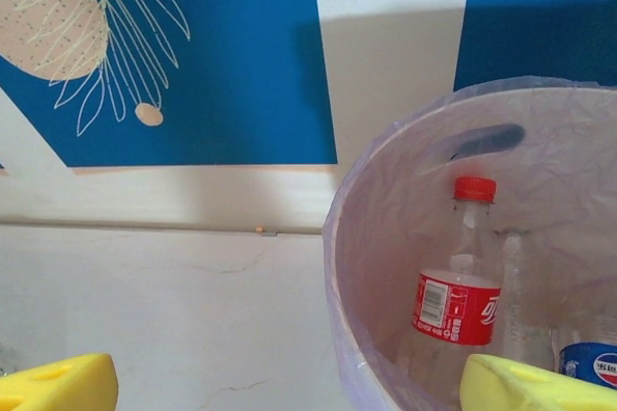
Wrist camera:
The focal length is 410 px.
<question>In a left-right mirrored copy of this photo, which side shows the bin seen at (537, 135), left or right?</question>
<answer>Left</answer>
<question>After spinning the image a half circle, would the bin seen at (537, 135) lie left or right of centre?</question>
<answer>Left</answer>
